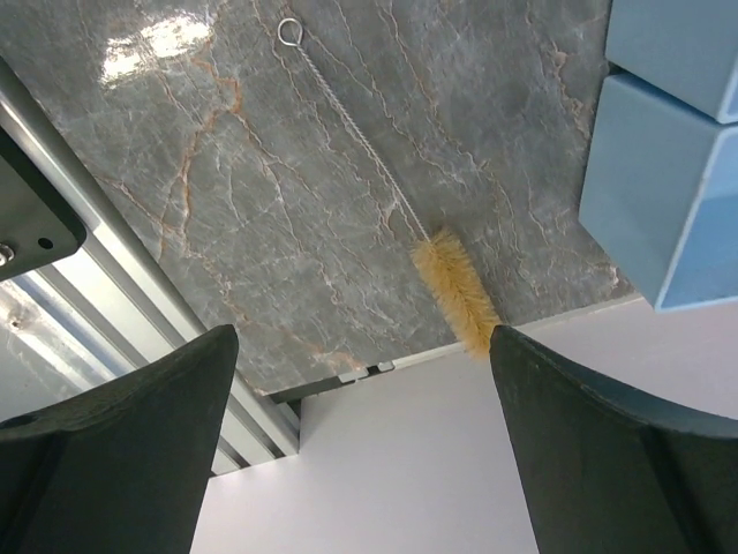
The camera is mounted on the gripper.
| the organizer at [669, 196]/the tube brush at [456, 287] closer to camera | the organizer |
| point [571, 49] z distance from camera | 18.2 cm |
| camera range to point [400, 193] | 21.6 cm |
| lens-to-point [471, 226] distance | 23.1 cm |
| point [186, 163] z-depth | 19.8 cm |
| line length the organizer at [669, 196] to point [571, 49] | 7.4 cm |
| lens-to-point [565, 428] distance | 9.4 cm |
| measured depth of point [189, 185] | 20.5 cm |
